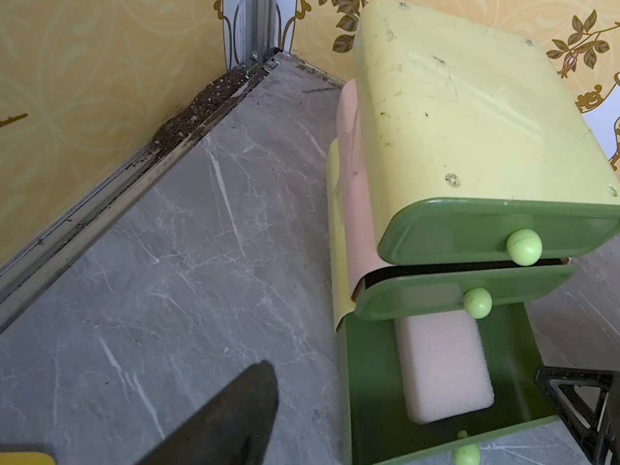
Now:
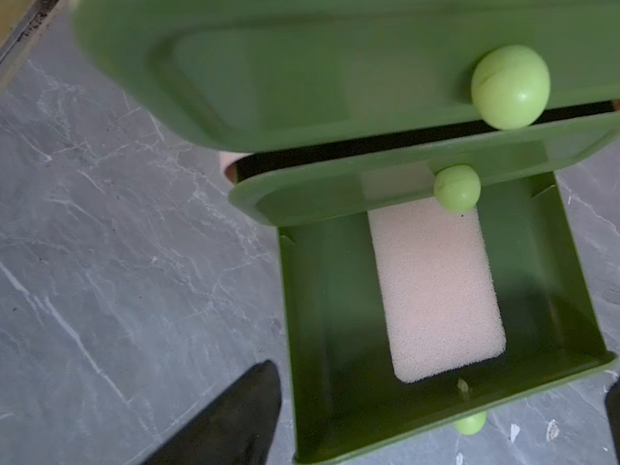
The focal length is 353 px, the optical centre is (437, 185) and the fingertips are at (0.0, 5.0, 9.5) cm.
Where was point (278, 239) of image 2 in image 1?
[331, 338]
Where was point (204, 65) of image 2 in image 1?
[424, 227]
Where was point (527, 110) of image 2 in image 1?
[532, 257]
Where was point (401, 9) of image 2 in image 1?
[497, 214]
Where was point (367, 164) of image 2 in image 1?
[441, 279]
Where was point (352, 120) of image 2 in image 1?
[452, 254]
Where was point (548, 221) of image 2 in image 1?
[519, 337]
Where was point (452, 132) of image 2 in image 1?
[492, 265]
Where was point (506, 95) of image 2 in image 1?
[524, 249]
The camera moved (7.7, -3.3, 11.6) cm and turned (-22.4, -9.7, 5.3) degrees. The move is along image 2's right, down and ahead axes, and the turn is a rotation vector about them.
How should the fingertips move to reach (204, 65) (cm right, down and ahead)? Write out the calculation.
Same point in image 1: (424, 227)
Lens distortion: small
With the camera's turn undone = (424, 227) rotated by (22.4, 9.7, -5.3) degrees = (483, 84)
Parallax in x = 483 - 204 = 279 px
Pixels from centre = 483 - 437 = 46 px
Depth = (focal length * move right - pixels from centre * move ahead) / parallax = (353 * 7.7 - 46 * 11.6) / 279 = (2718.1 - 533.6) / 279 = 2184.5 / 279 = 7.8 cm
Right of the camera ≈ -5.2 cm
Down from the camera ≈ -2.5 cm
Offset = (right, down, depth) - fingertips = (-5.2, -2.5, 7.8) - (0.0, 5.0, 9.5) = (-5.2, -7.5, -1.7) cm
Would the fingertips close on that exact spot? no
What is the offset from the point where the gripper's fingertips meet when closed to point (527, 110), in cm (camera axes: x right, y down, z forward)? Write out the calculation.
Same point in image 1: (532, 257)
Lens distortion: small
With the camera's turn undone = (532, 257) rotated by (22.4, 9.7, -5.3) degrees = (601, 104)
Parallax in x = 601 - 527 = 74 px
Pixels from centre = 601 - 437 = 164 px
Depth = (focal length * move right - pixels from centre * move ahead) / parallax = (353 * 7.7 - 164 * 11.6) / 74 = (2718.1 - 1902.4) / 74 = 815.7 / 74 = 11.0 cm
Right of the camera ≈ 2.8 cm
Down from the camera ≈ -2.2 cm
Offset = (right, down, depth) - fingertips = (2.8, -2.2, 11.0) - (0.0, 5.0, 9.5) = (2.8, -7.2, 1.5) cm
Would the fingertips close on that exact spot? no
